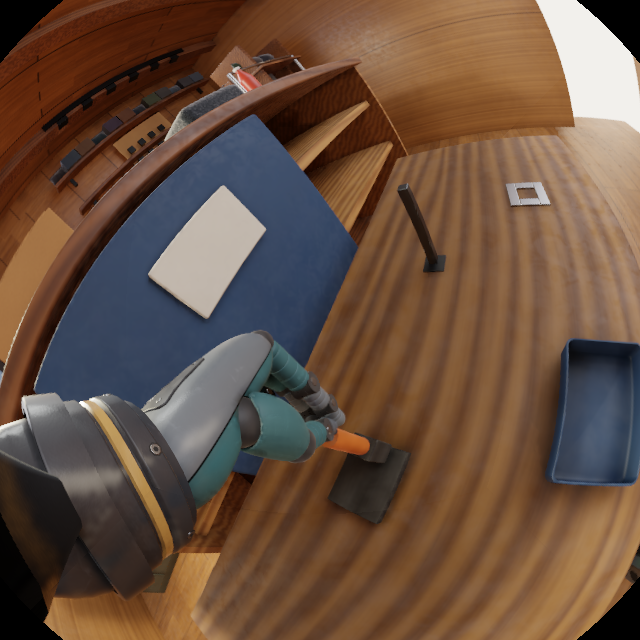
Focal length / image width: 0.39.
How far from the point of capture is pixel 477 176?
17.75 inches

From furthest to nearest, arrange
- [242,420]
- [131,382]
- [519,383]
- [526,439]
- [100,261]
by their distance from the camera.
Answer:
[131,382] → [100,261] → [519,383] → [526,439] → [242,420]

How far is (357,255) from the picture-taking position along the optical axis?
543 millimetres

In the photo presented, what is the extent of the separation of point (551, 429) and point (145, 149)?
3522 mm

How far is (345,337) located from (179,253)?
34.5 centimetres

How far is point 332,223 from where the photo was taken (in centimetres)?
73.1

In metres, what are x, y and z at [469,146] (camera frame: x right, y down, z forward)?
(0.467, -0.542, 0.537)

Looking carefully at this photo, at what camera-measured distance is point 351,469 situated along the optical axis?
11.01 inches

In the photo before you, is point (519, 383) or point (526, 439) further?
point (519, 383)

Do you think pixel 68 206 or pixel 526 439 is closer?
pixel 526 439

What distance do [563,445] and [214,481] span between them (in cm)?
32.3

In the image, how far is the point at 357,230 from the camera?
195.9 cm

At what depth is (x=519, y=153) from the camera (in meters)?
0.400

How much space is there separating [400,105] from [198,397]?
3473 mm

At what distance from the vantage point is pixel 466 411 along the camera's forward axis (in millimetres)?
251

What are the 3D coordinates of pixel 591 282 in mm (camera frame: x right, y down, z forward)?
(396, -55, 199)

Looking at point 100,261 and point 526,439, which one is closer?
point 526,439

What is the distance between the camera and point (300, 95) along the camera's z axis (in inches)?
40.82

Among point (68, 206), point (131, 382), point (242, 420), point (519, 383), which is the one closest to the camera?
point (242, 420)

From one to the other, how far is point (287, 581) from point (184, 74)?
4969mm

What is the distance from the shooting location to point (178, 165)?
0.453 m

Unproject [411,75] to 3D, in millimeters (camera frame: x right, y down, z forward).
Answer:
(1035, -2764, 1669)

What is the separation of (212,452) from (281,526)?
0.354 meters
